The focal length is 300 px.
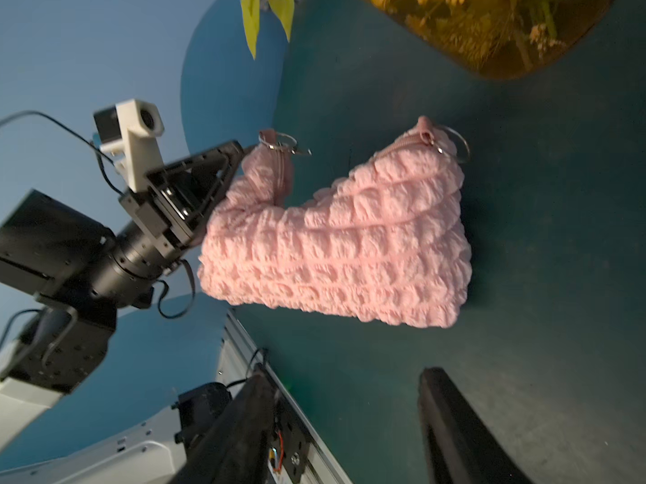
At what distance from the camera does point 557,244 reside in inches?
8.92

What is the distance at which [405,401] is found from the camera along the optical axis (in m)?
0.330

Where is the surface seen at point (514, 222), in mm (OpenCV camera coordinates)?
(166, -16, 253)

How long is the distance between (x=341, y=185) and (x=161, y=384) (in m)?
0.757

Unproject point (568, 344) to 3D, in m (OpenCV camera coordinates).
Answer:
(0.178, 0.069, 0.217)

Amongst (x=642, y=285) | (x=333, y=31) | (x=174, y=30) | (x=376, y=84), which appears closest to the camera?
(x=642, y=285)

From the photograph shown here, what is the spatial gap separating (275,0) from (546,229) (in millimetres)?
265

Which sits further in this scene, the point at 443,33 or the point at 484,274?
the point at 484,274

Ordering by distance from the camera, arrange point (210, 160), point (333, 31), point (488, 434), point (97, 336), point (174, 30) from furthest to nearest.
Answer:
point (174, 30) > point (333, 31) > point (97, 336) > point (210, 160) > point (488, 434)

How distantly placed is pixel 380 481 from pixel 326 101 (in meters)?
0.522

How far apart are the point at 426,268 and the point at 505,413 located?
132 mm

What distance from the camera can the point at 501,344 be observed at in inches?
10.02

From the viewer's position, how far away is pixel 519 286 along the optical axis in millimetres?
247

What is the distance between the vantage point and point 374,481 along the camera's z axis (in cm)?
35.4

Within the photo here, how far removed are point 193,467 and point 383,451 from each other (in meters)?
0.339

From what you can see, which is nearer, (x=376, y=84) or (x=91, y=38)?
(x=376, y=84)

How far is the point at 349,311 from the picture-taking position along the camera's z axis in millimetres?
261

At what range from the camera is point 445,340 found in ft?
0.977

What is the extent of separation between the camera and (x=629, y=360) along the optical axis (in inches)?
7.50

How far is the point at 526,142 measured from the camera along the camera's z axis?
25.0 centimetres

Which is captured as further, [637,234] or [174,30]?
[174,30]

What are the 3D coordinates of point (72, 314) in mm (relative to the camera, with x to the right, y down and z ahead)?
(-230, 61, 296)

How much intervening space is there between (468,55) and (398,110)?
0.454 ft
